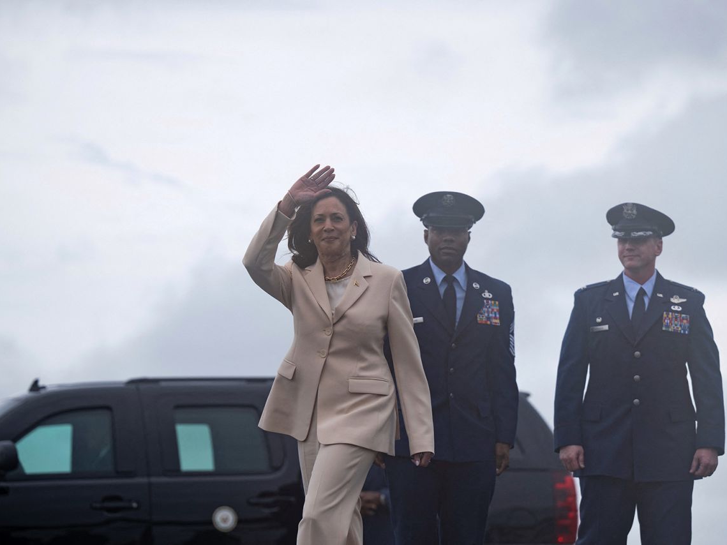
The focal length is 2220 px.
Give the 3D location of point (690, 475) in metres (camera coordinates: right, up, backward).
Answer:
(1.75, -1.09, -11.86)

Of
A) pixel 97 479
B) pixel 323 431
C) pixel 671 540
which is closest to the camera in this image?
pixel 323 431

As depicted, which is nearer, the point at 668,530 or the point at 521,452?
the point at 668,530

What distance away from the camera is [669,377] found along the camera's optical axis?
39.8 ft

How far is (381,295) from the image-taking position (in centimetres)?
1041

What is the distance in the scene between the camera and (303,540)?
9391 millimetres

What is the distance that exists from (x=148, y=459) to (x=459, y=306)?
11.5 ft

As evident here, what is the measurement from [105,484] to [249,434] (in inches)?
49.2

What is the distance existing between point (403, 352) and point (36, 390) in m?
5.35

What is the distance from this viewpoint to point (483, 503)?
38.4ft

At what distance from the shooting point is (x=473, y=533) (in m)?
11.7

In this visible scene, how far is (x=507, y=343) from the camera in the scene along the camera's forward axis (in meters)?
12.2

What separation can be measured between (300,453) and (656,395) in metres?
2.78

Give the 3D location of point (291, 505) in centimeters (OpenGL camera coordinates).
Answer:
(-48, -156, -1481)

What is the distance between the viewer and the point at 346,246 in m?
10.5

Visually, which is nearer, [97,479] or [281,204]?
[281,204]

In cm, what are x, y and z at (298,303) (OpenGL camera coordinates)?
(-30, -14, -1033)

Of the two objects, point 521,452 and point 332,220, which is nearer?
point 332,220

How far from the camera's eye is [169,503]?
1452 cm

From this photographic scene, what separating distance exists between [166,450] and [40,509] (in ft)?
3.78

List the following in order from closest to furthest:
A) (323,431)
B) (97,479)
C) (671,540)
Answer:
(323,431)
(671,540)
(97,479)

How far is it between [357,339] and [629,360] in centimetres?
259

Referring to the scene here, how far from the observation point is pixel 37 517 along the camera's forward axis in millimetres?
14042
